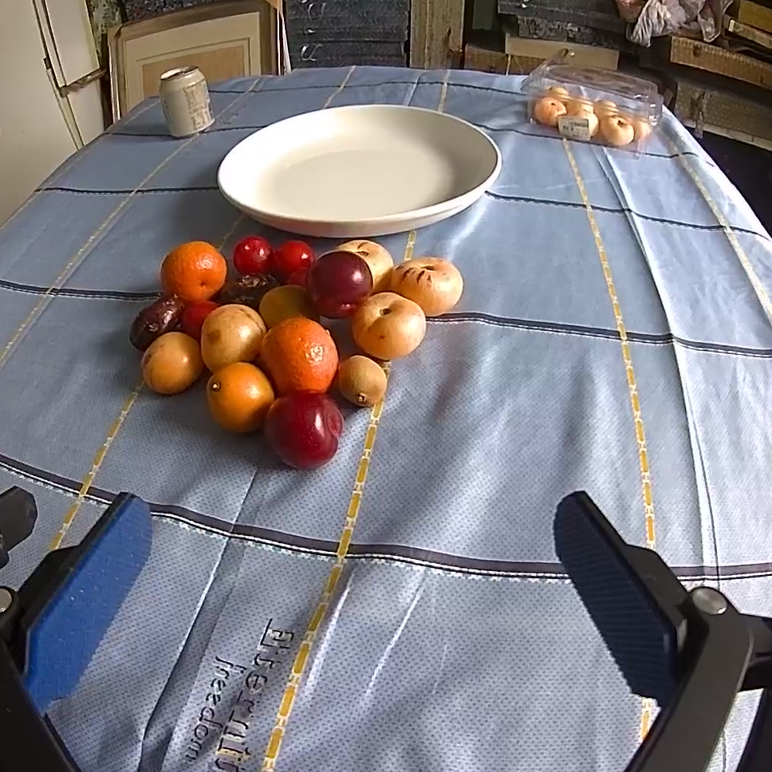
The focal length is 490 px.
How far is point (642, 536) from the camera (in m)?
0.208
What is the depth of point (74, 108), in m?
1.344
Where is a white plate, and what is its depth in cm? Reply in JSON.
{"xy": [348, 172], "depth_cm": 45.5}
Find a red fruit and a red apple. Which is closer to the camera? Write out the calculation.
Red fruit: pixel (303, 424), depth ≈ 23.8 cm
Red apple: pixel (339, 283), depth ≈ 27.8 cm
Comparison: 23.8 < 27.8
Closer: red fruit
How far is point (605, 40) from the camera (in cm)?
106.7
